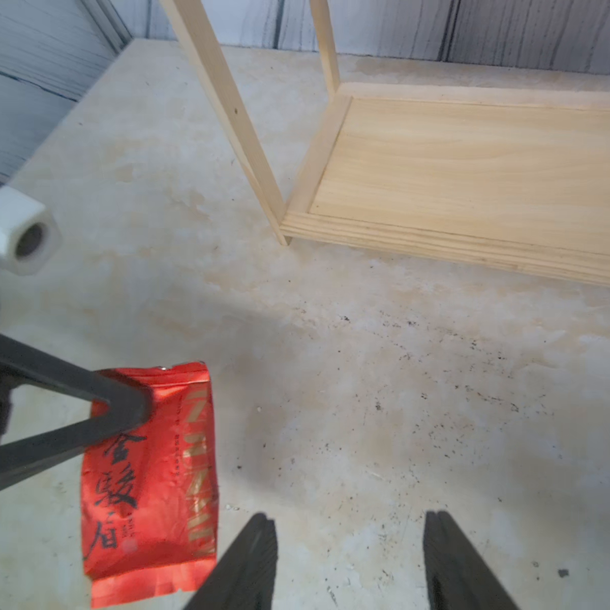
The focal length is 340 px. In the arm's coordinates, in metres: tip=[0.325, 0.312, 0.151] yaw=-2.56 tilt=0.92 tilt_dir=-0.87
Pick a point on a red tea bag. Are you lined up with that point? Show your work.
Red tea bag: pixel (151, 475)
Going straight down, the gripper lands at: (387, 508)
Error right in the image ≈ -0.095 m
Error up in the image ≈ 0.012 m
Image right, in the arm's axes = (cos(yaw), sin(yaw)) = (cos(-2.56), sin(-2.56)) = (-0.836, -0.549)
Image up, in the arm's axes = (-sin(yaw), cos(yaw)) = (0.549, -0.836)
Move = error right * image right + error up * image up = -0.095 * (-0.836, -0.549) + 0.012 * (0.549, -0.836) = (0.086, 0.042) m
New position = tip + move = (0.325, 0.312) + (0.086, 0.042) = (0.411, 0.354) m
Length of the move = sqrt(0.086^2 + 0.042^2) = 0.096 m
Lined up (within 0.02 m)? 0.096 >= 0.02, so no
